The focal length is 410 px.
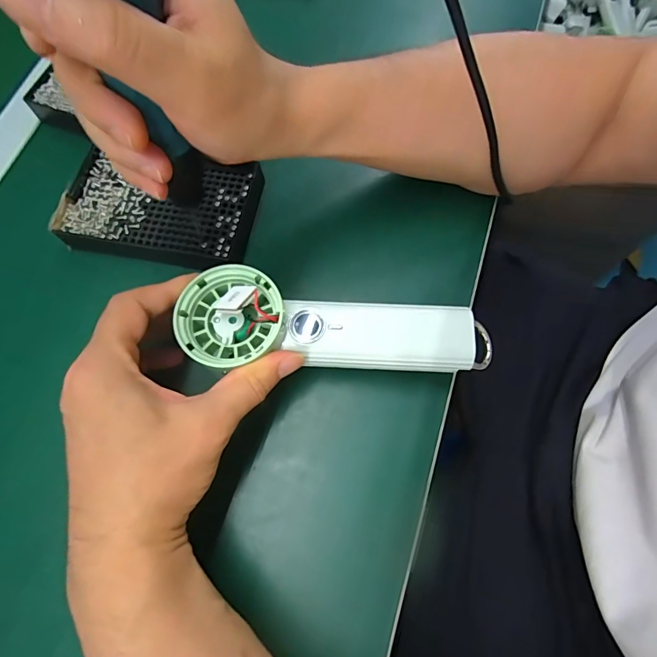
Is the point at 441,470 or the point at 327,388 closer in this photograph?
the point at 327,388

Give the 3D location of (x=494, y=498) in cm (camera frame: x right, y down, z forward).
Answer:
(16.2, 16.6, 40.2)

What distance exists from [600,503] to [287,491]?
0.242m

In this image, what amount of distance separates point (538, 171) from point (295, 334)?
0.205 metres

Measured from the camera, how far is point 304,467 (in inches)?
10.40

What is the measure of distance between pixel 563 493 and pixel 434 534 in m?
0.128

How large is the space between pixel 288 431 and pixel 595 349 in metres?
0.295

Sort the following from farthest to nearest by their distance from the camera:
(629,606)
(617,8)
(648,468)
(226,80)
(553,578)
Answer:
(617,8) → (553,578) → (648,468) → (629,606) → (226,80)

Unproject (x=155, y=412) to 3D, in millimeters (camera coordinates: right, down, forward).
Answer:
(-82, 40, 195)

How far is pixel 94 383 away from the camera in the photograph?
0.192 metres

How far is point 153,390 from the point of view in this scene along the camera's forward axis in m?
0.205

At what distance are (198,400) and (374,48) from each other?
45.4 cm

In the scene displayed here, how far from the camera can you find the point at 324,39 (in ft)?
1.515

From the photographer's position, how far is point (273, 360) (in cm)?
22.9

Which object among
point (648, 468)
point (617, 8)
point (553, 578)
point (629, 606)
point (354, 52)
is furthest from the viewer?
point (617, 8)

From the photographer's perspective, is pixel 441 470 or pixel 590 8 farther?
pixel 590 8

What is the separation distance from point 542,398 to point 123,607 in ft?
1.230

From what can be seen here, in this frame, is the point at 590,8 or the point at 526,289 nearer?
the point at 526,289

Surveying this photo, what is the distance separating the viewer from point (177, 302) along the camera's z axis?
24.0 centimetres

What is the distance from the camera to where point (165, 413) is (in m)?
0.198

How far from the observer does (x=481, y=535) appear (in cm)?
39.4

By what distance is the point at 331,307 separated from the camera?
0.827ft

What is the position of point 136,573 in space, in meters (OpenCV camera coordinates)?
(-0.082, 0.105, 0.176)
